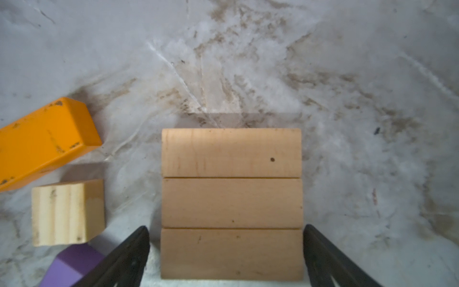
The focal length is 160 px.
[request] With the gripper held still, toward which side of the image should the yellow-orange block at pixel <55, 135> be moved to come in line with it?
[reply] right
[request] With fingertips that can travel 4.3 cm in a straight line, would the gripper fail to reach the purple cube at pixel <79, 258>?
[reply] yes
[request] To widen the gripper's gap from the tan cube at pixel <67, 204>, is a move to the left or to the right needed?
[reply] right
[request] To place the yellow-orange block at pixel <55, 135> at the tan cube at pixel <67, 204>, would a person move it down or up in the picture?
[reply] down
